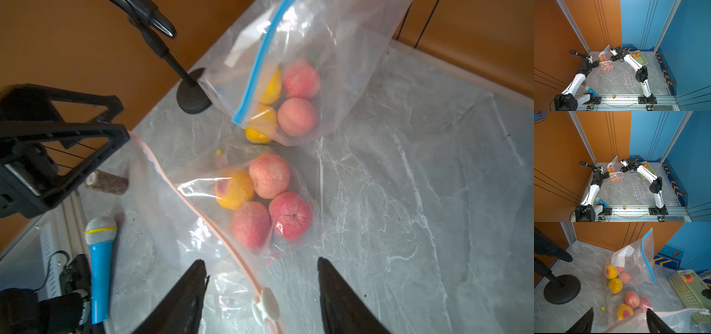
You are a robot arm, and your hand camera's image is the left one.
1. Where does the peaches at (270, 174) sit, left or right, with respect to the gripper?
right
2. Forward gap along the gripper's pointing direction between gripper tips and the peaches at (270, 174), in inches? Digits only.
7.2
